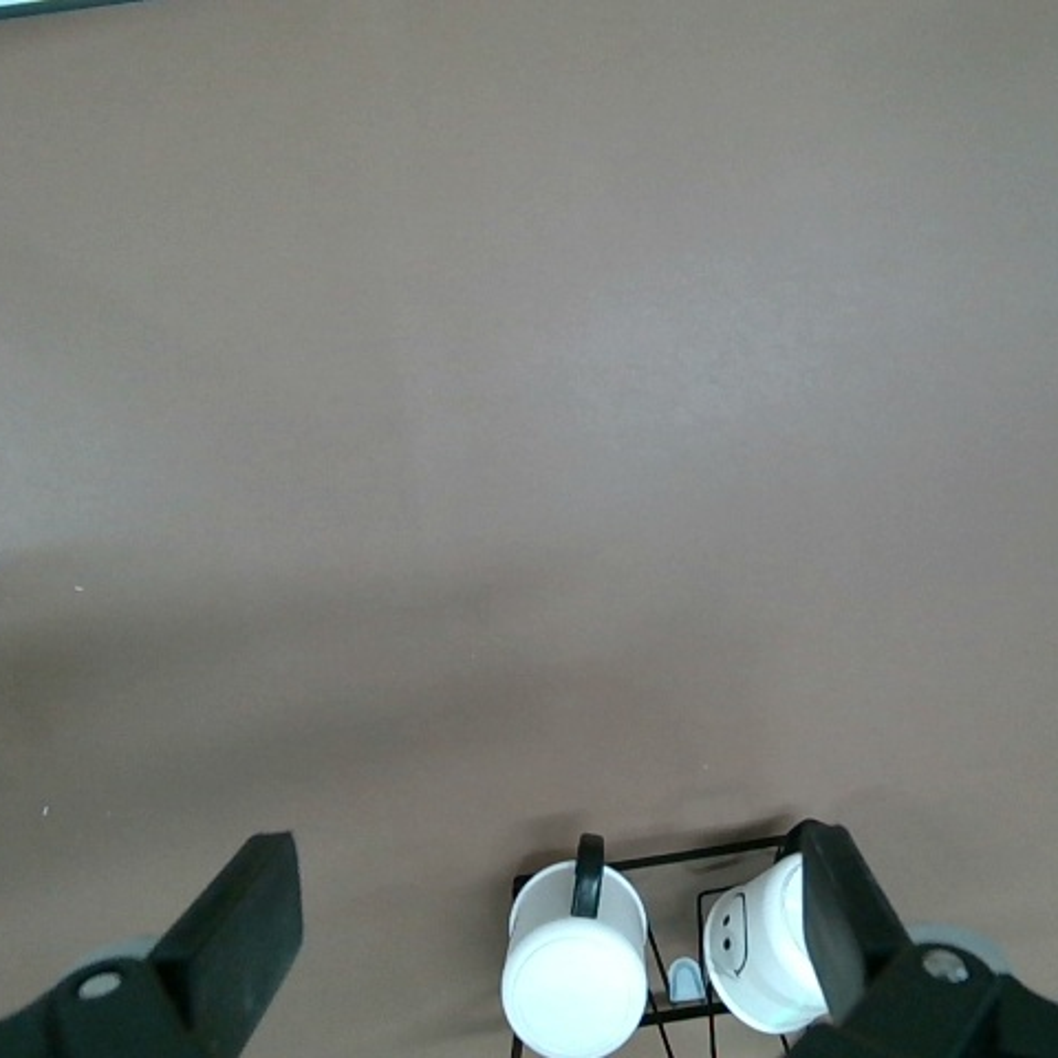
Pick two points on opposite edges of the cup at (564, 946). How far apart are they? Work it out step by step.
Physical size ≈ 7.7 cm
Edges: (510, 946), (642, 946)
Size in the image = 642 − 510 = 132 px
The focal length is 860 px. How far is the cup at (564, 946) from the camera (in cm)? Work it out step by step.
Distance = focal length × physical size ÷ size in the image = 860 × 7.7 ÷ 132 = 50.2 cm
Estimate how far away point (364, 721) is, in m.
0.638
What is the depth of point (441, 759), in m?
0.643
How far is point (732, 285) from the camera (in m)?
0.609
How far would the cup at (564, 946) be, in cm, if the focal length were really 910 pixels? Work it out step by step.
Distance = focal length × physical size ÷ size in the image = 910 × 7.7 ÷ 132 = 53.1 cm
